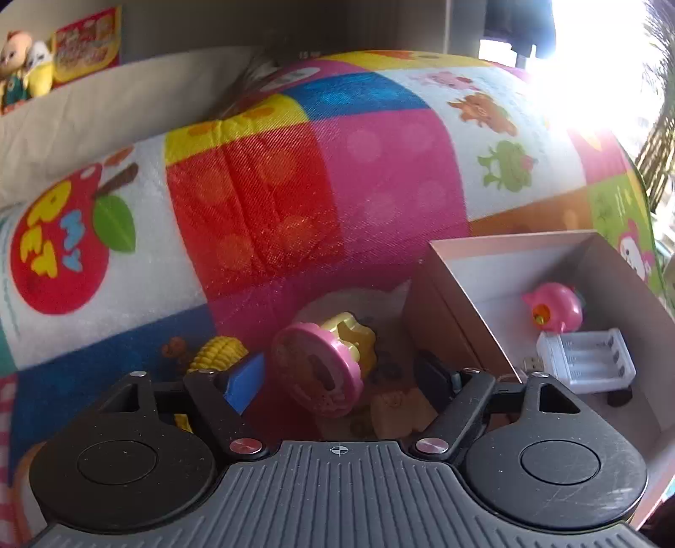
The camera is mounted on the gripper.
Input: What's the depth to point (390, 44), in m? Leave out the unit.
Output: 0.490
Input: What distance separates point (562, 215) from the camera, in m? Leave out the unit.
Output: 0.253
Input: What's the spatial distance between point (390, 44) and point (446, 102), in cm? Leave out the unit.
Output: 41.0
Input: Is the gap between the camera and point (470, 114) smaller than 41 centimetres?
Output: Yep.
